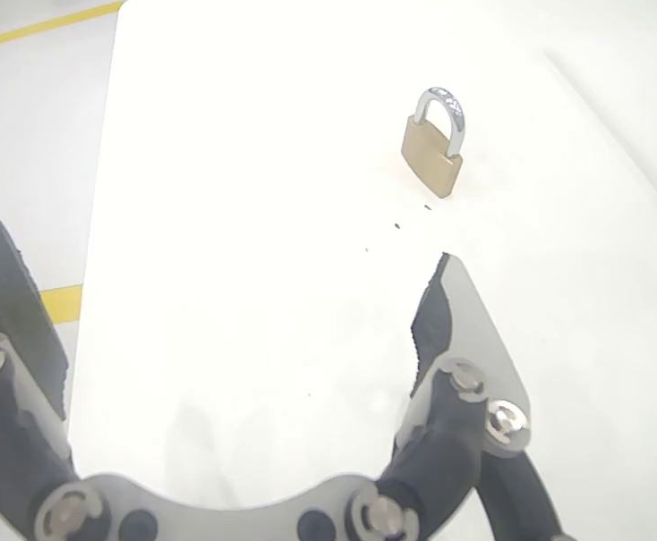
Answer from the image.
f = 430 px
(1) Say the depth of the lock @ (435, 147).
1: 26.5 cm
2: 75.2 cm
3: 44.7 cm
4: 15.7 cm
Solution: 1
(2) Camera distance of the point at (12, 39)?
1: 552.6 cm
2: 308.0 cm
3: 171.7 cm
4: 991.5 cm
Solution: 3
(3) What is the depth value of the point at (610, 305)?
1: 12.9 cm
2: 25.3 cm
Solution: 2
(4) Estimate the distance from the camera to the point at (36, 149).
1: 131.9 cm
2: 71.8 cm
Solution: 1
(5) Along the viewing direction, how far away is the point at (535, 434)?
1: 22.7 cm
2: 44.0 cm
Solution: 1
